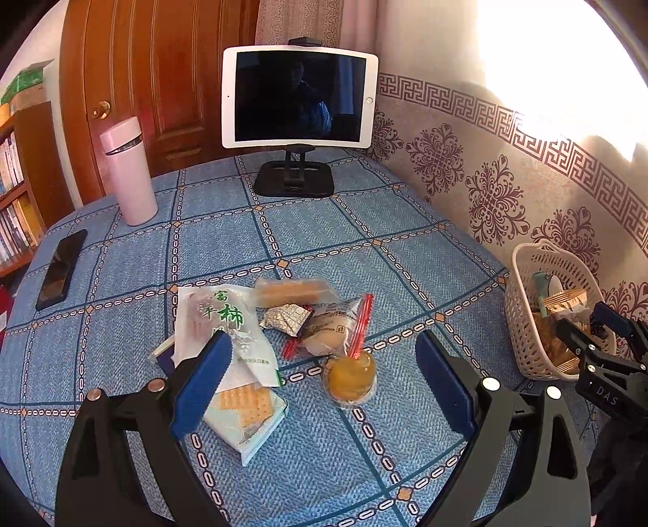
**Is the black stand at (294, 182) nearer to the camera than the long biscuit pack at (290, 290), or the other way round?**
the long biscuit pack

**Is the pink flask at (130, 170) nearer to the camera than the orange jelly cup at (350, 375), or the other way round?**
the orange jelly cup

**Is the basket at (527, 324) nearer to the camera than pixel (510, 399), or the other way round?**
pixel (510, 399)

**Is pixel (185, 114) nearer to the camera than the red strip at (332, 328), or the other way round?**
the red strip at (332, 328)

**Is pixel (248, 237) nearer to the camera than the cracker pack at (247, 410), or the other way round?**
the cracker pack at (247, 410)

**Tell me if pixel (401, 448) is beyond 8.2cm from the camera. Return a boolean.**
true

